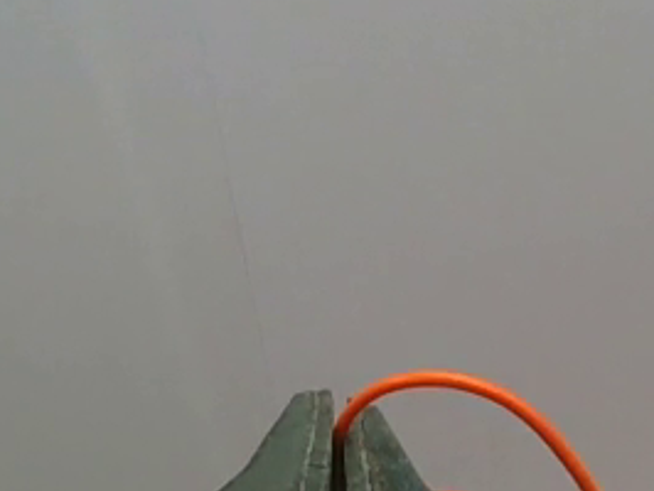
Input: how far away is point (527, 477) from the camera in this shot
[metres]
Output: 0.488
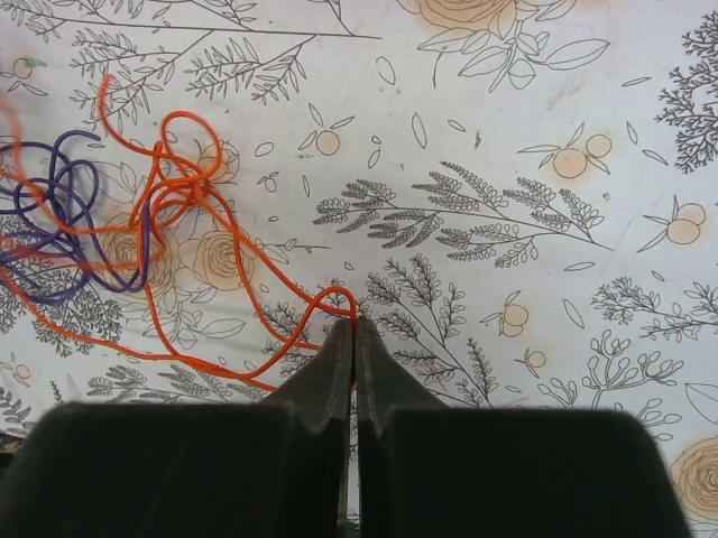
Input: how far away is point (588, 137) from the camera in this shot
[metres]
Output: 0.155
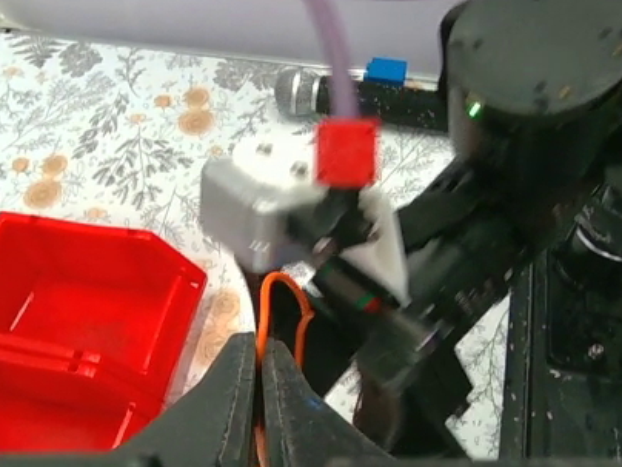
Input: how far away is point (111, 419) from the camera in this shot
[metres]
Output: 0.461
